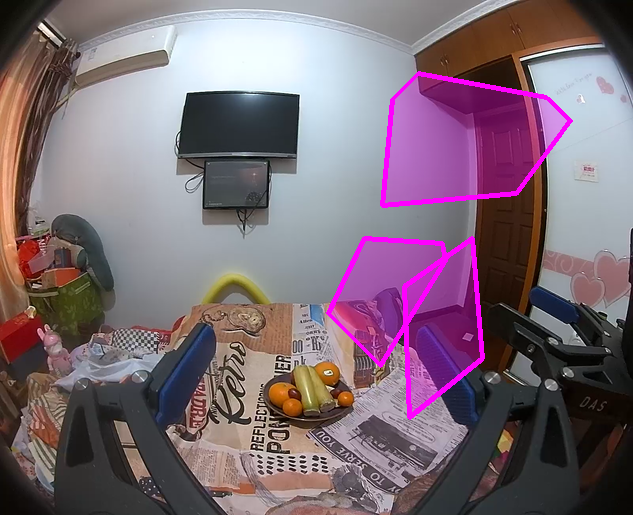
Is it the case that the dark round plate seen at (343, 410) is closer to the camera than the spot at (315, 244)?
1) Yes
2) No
1) Yes
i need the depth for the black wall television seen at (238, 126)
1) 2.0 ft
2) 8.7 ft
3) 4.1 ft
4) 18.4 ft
3) 4.1 ft
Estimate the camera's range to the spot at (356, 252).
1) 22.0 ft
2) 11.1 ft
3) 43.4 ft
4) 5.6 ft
4) 5.6 ft
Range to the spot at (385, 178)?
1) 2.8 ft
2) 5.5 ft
2) 5.5 ft
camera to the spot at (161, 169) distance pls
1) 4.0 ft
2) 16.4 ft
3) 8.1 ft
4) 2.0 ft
1) 4.0 ft
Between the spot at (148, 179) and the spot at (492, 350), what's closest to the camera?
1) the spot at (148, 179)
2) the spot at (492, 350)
1) the spot at (148, 179)
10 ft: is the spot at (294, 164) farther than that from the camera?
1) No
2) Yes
1) No
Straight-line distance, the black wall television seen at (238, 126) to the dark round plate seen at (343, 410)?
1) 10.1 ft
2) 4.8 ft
2) 4.8 ft
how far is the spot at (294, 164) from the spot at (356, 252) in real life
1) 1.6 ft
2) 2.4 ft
2) 2.4 ft
